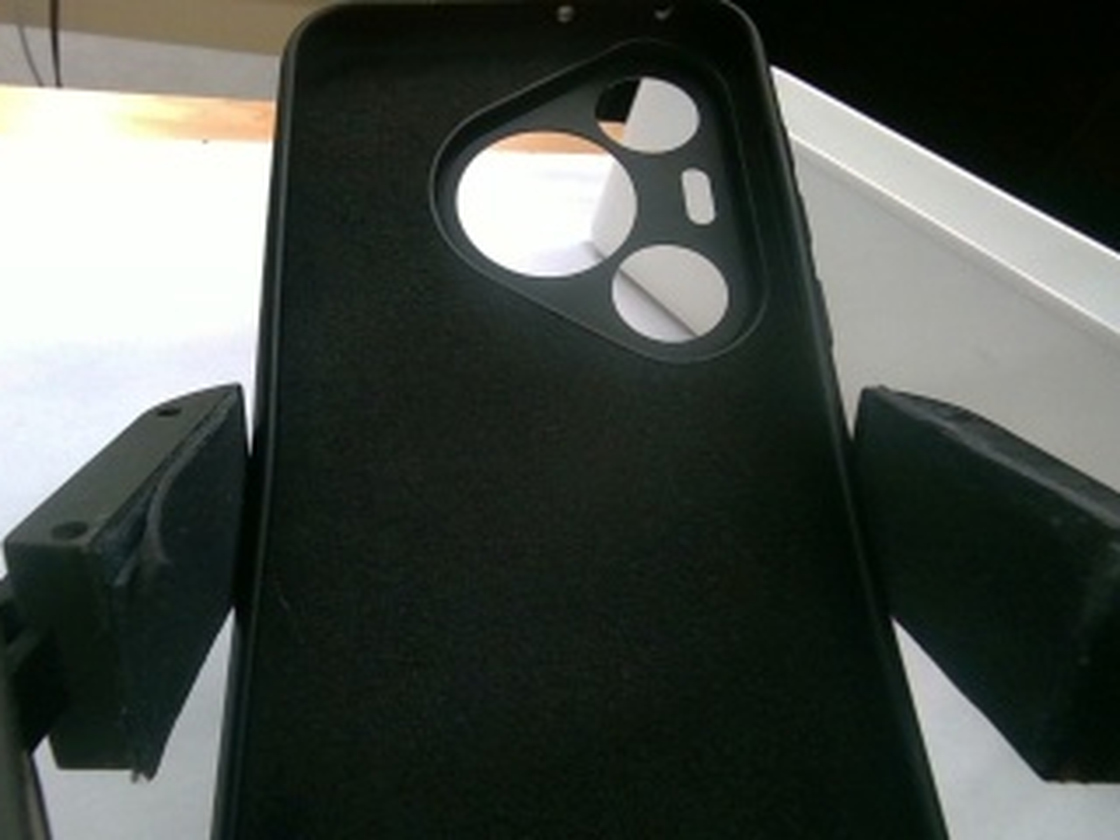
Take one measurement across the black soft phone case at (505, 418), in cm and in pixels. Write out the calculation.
Physical size ≈ 6.9 cm
Endpoints: (259, 417), (840, 420)
Size in pixels = √((840 - 259)² + (420 - 417)²) = 581 px
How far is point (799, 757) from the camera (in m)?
0.077
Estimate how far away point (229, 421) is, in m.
0.084
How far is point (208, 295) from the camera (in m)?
0.270
